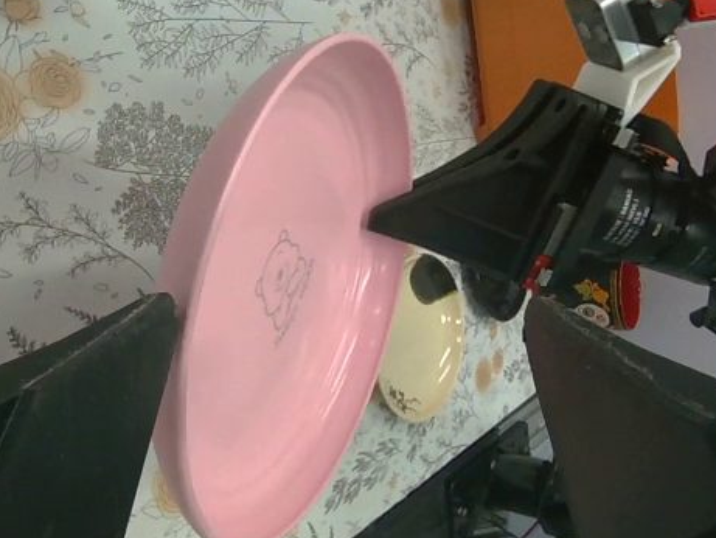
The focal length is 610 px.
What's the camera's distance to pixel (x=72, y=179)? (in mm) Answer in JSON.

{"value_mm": 316}

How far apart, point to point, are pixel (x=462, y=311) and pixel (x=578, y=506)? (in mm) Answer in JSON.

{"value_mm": 517}

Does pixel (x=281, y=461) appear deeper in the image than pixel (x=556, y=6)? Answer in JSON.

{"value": false}

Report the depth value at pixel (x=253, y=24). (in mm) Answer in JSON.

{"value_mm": 417}

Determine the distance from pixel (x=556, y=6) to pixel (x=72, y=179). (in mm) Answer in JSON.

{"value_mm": 483}

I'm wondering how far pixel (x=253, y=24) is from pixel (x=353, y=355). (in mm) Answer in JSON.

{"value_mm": 249}

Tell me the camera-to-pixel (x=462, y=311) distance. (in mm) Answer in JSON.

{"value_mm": 630}

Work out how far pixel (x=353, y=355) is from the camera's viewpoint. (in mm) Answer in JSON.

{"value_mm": 315}

